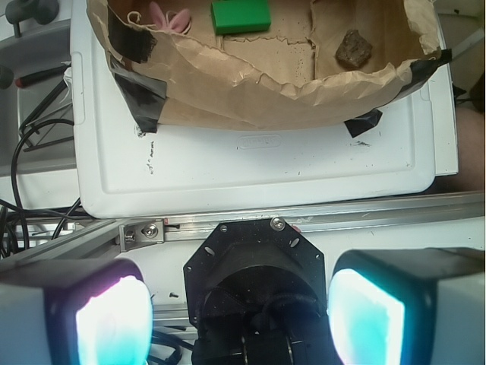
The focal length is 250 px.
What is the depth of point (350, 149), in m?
0.275
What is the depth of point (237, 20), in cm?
25.8
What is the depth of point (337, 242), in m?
0.275
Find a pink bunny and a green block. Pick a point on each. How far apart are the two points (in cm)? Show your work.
Pink bunny: pixel (176, 22), depth ~ 26.3 cm
Green block: pixel (233, 15), depth ~ 25.8 cm
Offset in the image plane ~ 6.2 cm
Depth offset = 26.3 - 25.8 = 0.5 cm
Distance = sqrt(offset in the image plane**2 + depth offset**2) = sqrt(6.2**2 + 0.5**2) = 6.2 cm
